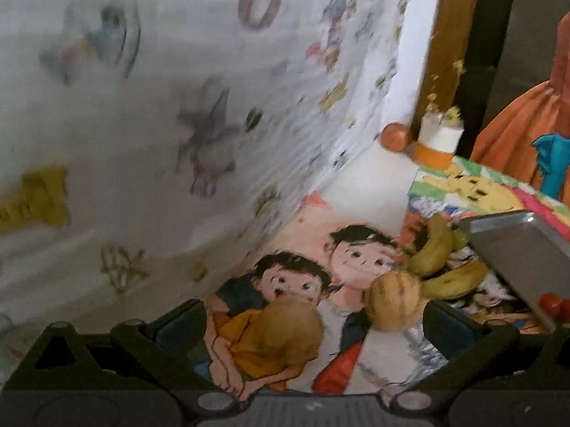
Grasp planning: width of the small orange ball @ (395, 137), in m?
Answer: Close to 0.06 m.
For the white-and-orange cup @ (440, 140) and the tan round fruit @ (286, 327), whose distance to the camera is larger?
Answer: It's the white-and-orange cup.
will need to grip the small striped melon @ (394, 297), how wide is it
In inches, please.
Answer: 2 in wide.
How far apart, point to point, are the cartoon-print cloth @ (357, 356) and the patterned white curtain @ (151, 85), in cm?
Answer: Close to 23 cm.
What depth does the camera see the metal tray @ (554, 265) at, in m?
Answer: Maybe 0.40 m.
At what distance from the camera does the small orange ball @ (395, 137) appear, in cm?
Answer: Close to 65 cm.
